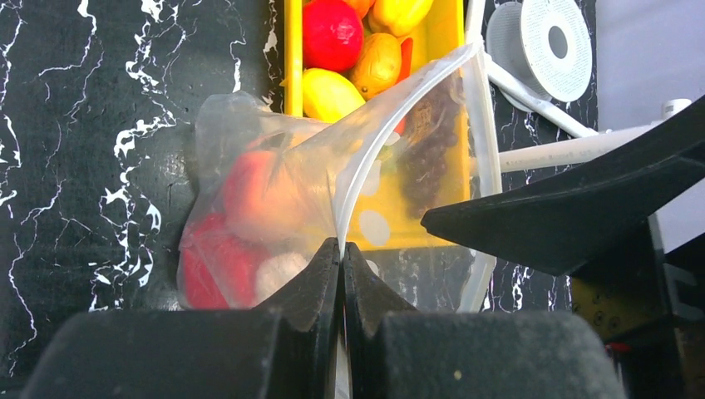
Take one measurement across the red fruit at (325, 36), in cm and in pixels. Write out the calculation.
Real size ~ 6.5 cm
Edge pixels: (303, 36), (362, 36)
Size in the image = 362 - 303 = 59 px
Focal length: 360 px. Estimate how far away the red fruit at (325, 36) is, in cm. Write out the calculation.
Depth = focal length * real size / size in the image = 360 * 6.5 / 59 = 39.7 cm
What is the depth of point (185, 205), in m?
0.361
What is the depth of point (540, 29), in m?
0.567
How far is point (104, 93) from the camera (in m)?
0.331
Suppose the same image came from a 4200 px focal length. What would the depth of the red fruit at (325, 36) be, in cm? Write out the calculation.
Depth = focal length * real size / size in the image = 4200 * 6.5 / 59 = 462.7 cm
